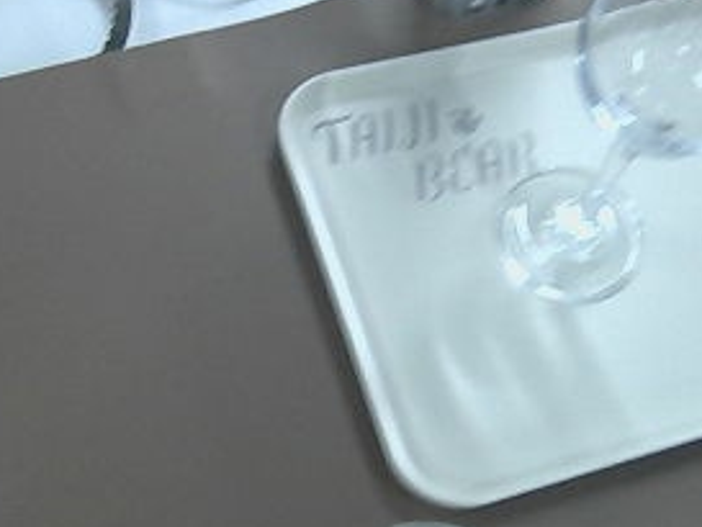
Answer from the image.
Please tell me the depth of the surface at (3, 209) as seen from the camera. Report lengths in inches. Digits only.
21.3
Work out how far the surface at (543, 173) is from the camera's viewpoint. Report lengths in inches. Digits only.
23.0
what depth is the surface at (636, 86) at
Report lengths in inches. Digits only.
17.1
